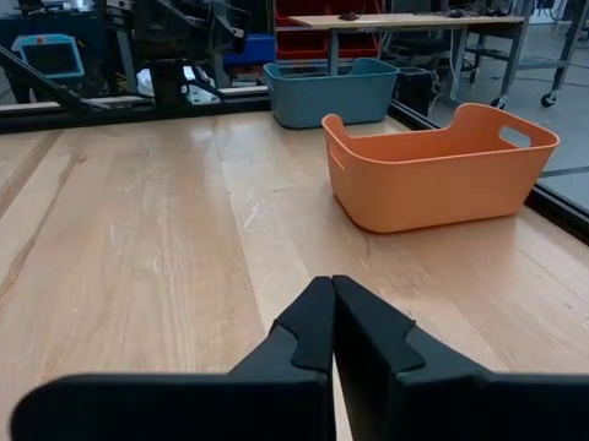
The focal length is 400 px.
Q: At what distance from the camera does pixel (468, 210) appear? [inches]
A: about 14.5 in
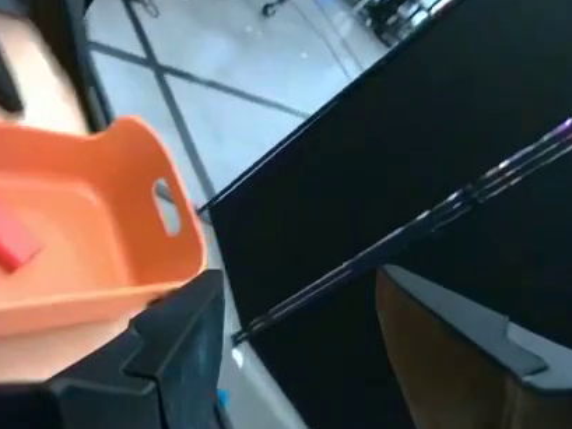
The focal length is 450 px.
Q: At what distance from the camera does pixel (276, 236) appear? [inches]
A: about 59.9 in
